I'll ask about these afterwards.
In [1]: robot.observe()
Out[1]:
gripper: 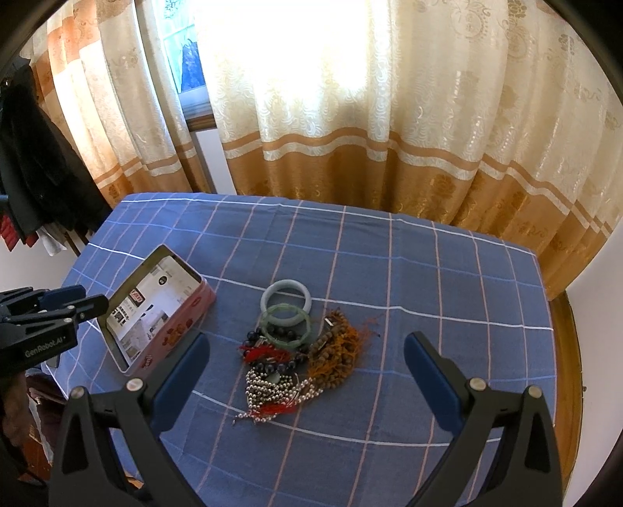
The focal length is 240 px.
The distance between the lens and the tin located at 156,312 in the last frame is 34.6 cm.
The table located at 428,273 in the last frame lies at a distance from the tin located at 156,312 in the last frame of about 45.9 cm.
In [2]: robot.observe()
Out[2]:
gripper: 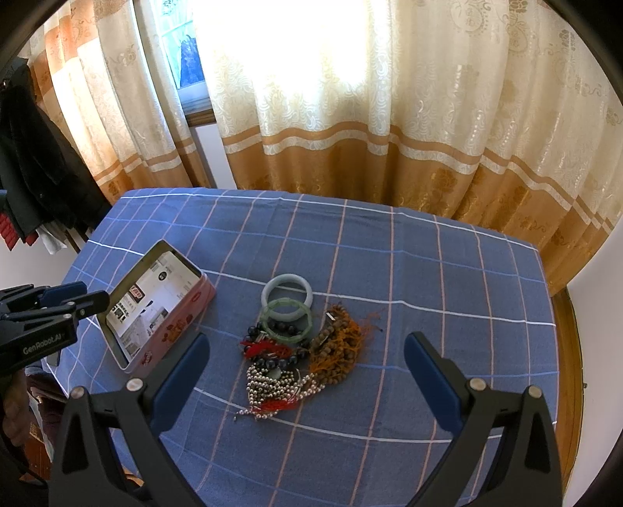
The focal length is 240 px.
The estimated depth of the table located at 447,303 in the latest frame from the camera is 30.5 cm.
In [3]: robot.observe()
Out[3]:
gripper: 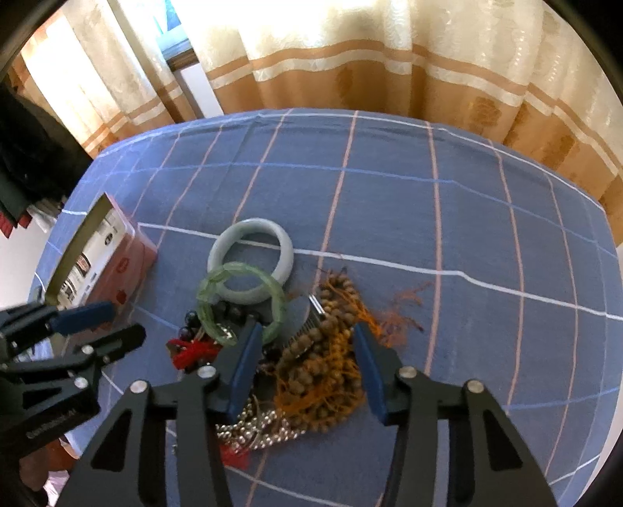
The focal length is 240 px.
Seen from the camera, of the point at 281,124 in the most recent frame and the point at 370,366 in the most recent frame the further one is the point at 281,124 in the most recent frame.
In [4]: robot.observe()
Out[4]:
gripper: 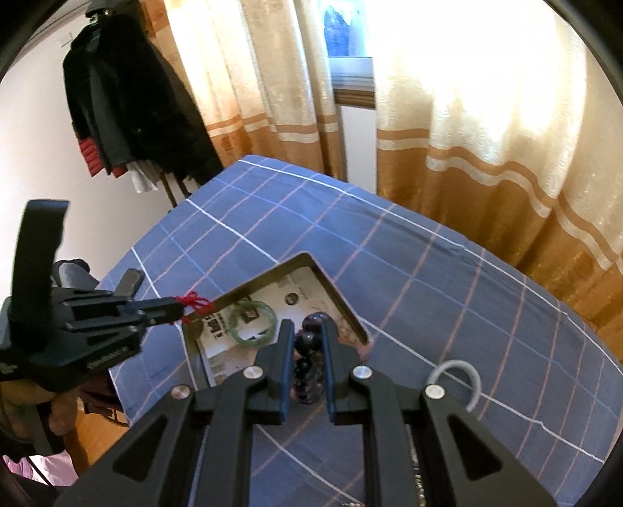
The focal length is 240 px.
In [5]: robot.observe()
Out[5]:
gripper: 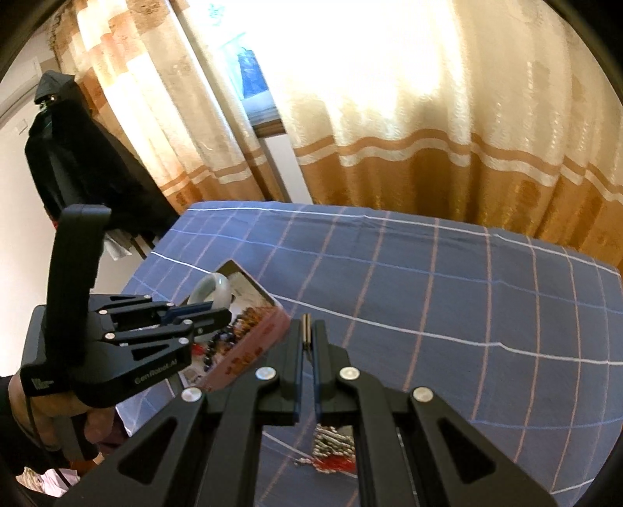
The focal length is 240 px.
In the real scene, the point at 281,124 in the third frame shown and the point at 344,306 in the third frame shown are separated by 23.3 cm, point to point.
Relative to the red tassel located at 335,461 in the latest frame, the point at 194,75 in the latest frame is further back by 34.8 cm.
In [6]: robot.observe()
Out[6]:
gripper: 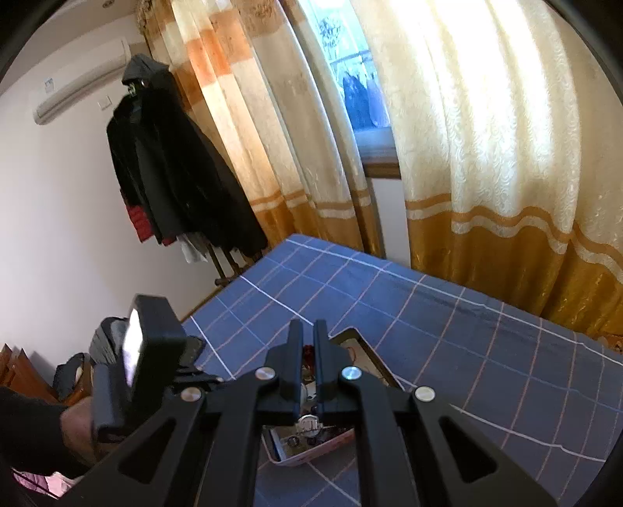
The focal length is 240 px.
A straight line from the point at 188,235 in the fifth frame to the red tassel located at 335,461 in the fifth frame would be 59.4 cm long.
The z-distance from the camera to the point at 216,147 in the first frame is 84.1 cm.
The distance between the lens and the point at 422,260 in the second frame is 35.0 cm.
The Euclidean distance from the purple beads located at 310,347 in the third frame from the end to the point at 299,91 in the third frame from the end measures 72.1 cm.
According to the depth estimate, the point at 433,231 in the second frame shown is 38.1 cm from the camera.
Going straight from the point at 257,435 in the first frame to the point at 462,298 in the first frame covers 35.3 cm.
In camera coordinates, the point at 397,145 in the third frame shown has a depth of 21.1 cm.
